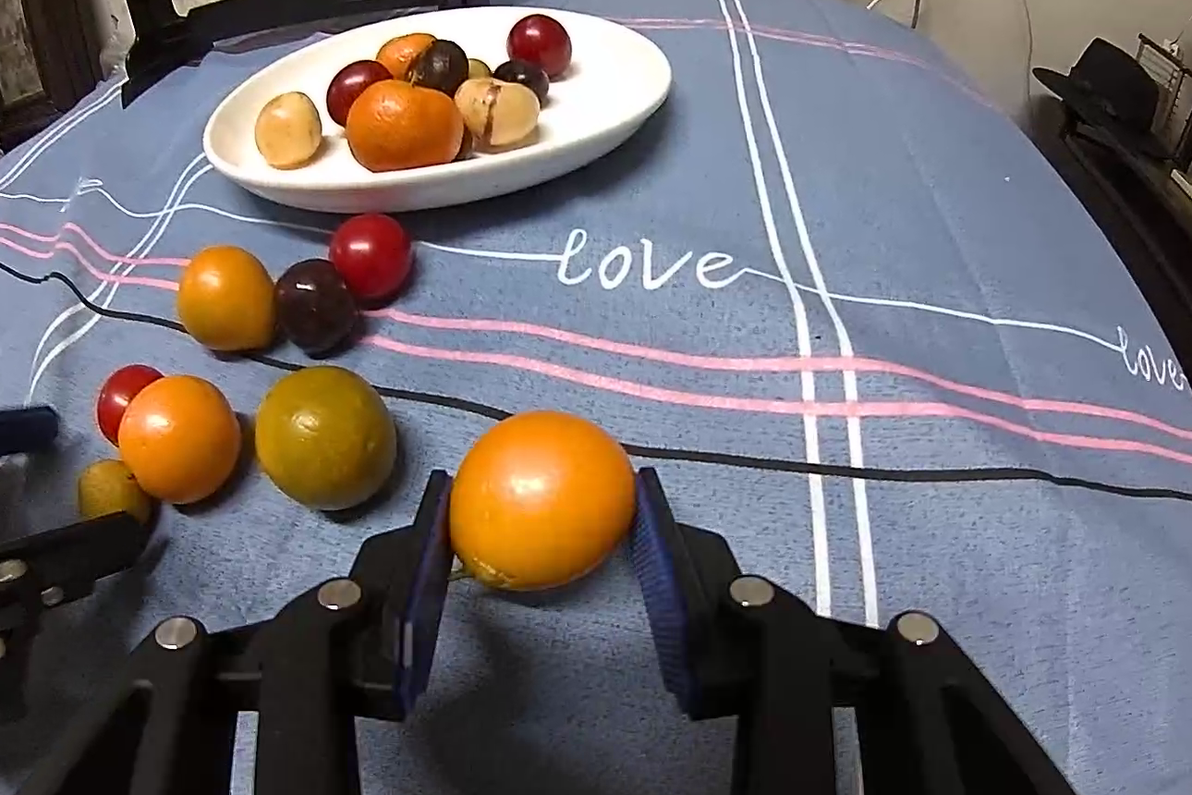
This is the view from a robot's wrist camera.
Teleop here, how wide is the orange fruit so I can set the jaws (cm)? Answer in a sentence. In reality, the orange fruit is 3.6 centimetres wide.
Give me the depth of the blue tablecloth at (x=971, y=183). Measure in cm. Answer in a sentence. Relative to the camera, the blue tablecloth sits at a depth of 23.1 centimetres.
